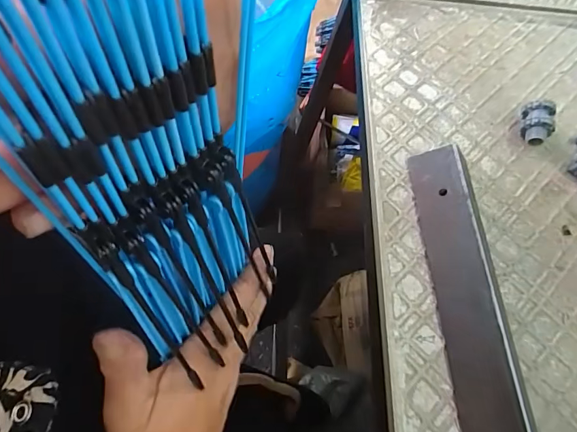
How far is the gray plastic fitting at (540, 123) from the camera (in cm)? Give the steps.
Edges: (536, 101), (536, 145)
True size ≈ 3.8 cm
Apparent size = 145 − 101 = 44 px
Focal length ≈ 390 px
Distance from the camera = focal length × true size ÷ apparent size = 390 × 3.8 ÷ 44 = 33.7 cm
